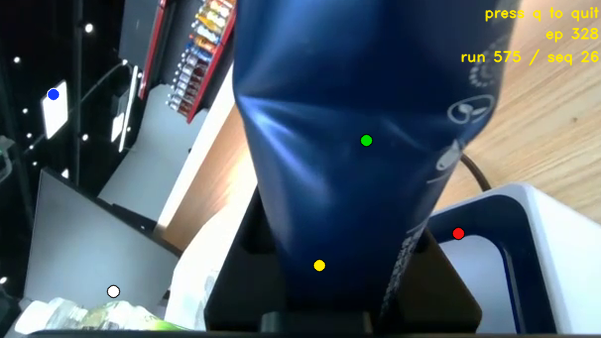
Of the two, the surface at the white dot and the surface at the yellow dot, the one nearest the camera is the surface at the yellow dot.
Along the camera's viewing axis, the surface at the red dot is 12.8 cm out.
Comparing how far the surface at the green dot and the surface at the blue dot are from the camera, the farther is the surface at the blue dot.
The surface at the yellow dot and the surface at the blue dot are 402.1 cm apart.
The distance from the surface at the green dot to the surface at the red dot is 10.0 cm.
